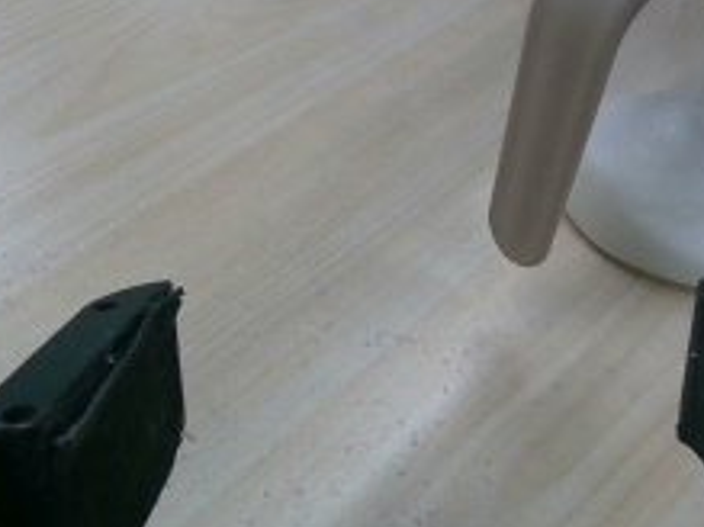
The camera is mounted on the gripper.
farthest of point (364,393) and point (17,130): point (17,130)
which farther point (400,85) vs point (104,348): point (400,85)
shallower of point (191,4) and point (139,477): point (139,477)
